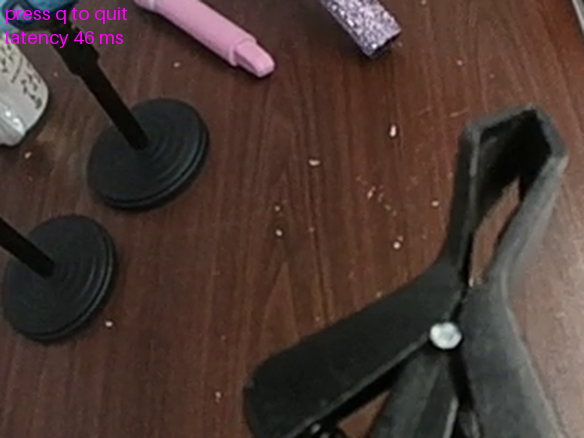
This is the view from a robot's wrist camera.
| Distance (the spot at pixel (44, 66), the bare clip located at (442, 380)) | 671 millimeters |
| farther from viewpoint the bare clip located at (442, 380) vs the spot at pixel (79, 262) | the spot at pixel (79, 262) |
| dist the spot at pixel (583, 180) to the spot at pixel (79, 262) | 400 millimeters |
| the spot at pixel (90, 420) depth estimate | 431 millimeters |
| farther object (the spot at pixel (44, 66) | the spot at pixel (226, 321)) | the spot at pixel (44, 66) |
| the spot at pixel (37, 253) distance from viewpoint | 460 millimeters |
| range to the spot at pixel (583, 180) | 433 millimeters |
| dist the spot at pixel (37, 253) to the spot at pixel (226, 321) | 162 millimeters |
